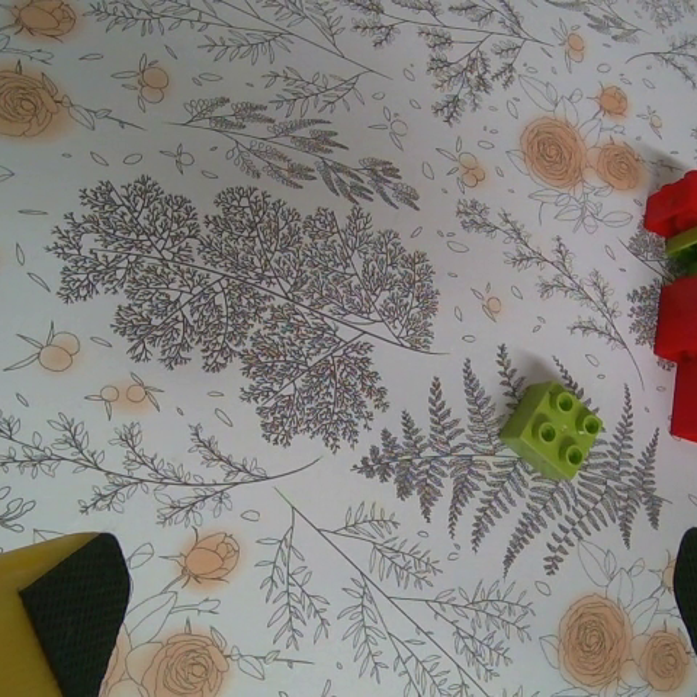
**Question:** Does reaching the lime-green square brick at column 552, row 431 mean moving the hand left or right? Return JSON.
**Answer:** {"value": "right"}

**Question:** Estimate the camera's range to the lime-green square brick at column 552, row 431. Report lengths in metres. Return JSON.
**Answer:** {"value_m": 0.243}

